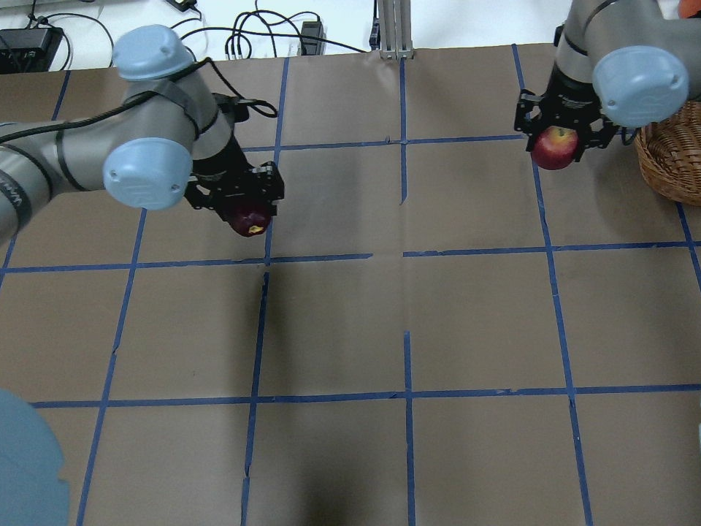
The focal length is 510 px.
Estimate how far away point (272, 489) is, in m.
0.742
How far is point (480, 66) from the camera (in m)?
1.047
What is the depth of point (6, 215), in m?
0.446
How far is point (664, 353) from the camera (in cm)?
79.6
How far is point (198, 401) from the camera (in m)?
0.799
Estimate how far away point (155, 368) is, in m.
0.827
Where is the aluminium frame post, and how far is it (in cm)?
(396, 43), 103.0 cm
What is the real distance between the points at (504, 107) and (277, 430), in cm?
72.0
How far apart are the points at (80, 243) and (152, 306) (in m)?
0.207
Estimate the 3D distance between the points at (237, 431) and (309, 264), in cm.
29.2
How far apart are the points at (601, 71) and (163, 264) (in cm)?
75.8
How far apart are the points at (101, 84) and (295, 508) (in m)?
0.952
